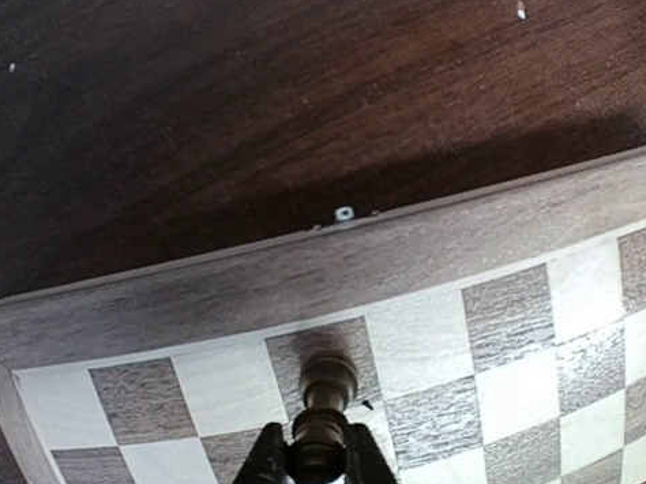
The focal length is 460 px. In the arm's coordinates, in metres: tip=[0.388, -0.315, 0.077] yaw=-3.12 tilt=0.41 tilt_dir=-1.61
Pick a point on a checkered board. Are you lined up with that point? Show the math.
Checkered board: pixel (522, 383)
Going straight down, the gripper lands at: (317, 443)
Offset right in the picture ≈ 0.070 m
Offset up in the picture ≈ -0.008 m, ignoring height (the point only appears above the landing spot because of the viewpoint)
Picture right, in the arm's axes = (cos(yaw), sin(yaw)) = (cos(-3.12), sin(-3.12)) = (-1.000, -0.022)
Picture up, in the arm's axes = (-sin(yaw), cos(yaw)) = (0.022, -1.000)
Move = offset right × picture right + offset up × picture up = 0.070 × (-1.000, -0.022) + (-0.008) × (0.022, -1.000) = (-0.070, 0.006) m
New position = tip + move = (0.388, -0.315) + (-0.070, 0.006) = (0.318, -0.309) m
Length of the move = √((-0.070)² + 0.006²) = 0.070 m
Lined up (within 0.02 m)? 0.070 ≥ 0.02, so no
